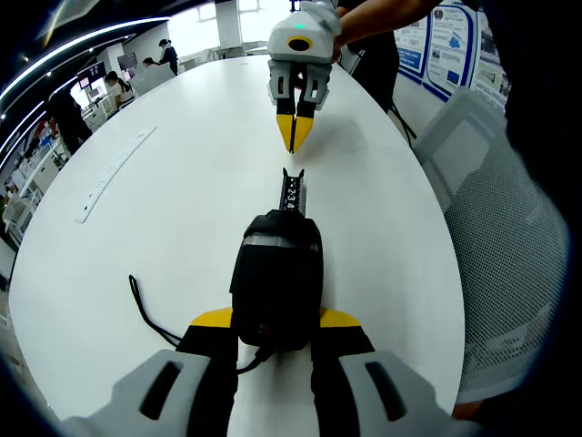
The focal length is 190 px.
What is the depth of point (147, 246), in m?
0.182
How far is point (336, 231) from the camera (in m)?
0.192
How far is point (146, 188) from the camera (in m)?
0.238
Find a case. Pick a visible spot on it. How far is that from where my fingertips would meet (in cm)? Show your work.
Where the fingertips would meet: at (288, 311), depth ≈ 11.6 cm
Case: at (275, 278), depth ≈ 9.0 cm
Ahead = object depth − fingertip depth = 9.0 − 11.6 = -2.6 cm
Right of the fingertips ≈ -0.7 cm
Down from the fingertips ≈ -3.1 cm
Total distance = √(ahead² + right² + down²) = √((-2.6)² + (-0.7)² + (-3.1)²) = 4.1 cm
